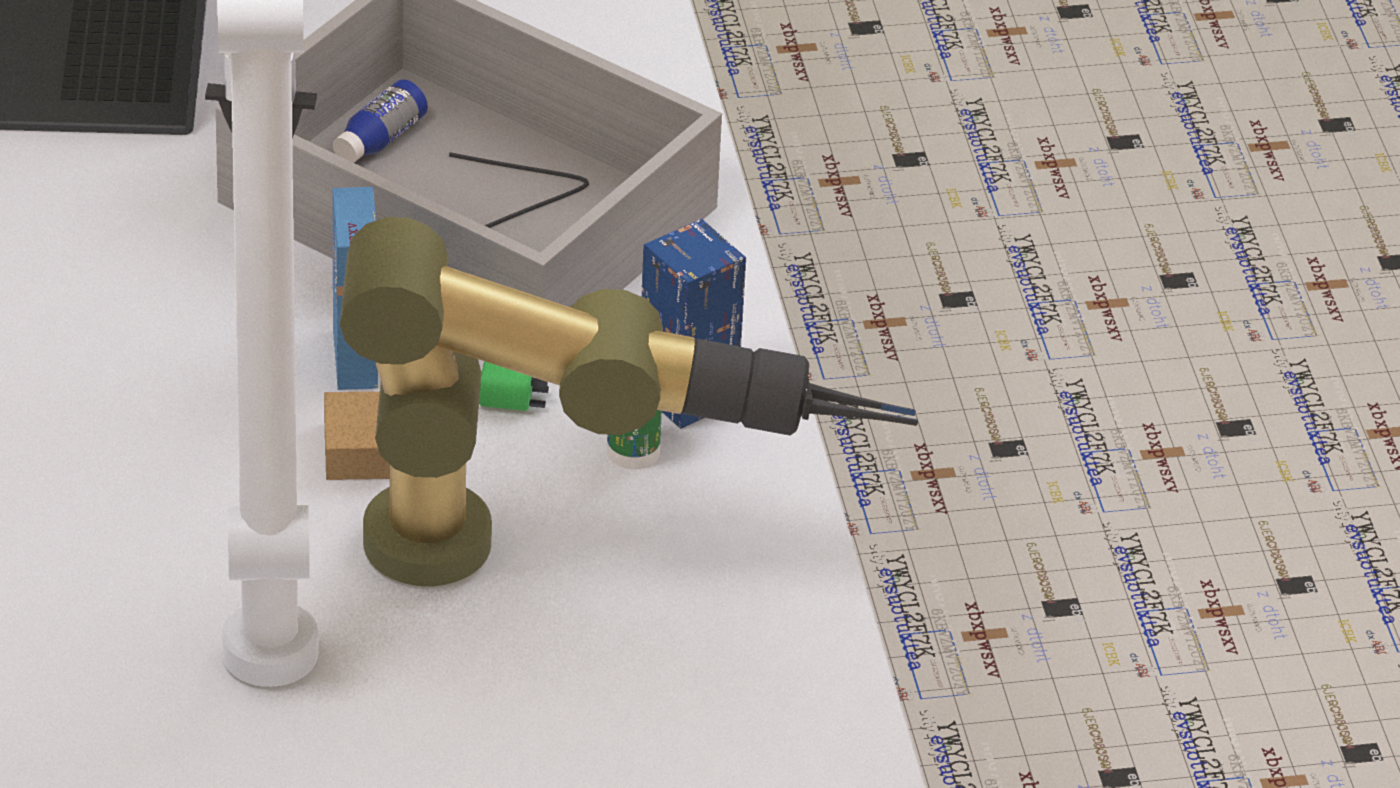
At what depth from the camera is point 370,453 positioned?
508.7cm

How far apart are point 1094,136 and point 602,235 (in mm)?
1654

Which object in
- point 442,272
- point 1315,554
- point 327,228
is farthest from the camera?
point 1315,554

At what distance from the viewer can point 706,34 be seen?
691.6cm

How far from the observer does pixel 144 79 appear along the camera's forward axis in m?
5.54

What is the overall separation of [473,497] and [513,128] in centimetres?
60.2

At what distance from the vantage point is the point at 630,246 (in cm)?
531.2

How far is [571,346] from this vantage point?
4860 mm

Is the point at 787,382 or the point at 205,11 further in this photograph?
the point at 205,11

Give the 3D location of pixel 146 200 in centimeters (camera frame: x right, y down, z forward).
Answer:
(-55.3, -19.3, 541.2)

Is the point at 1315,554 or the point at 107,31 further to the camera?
the point at 1315,554

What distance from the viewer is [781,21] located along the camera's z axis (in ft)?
22.78

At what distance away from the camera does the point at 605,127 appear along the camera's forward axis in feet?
17.89

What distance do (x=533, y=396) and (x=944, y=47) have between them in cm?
182.5

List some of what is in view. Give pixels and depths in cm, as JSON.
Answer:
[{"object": "box", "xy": [352, 436], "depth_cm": 509.3}, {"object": "plug", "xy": [509, 389], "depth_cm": 516.9}]

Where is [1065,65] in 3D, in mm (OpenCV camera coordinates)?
(465, -418, 6897)

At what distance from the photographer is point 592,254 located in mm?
5249

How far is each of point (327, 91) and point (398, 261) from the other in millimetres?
711
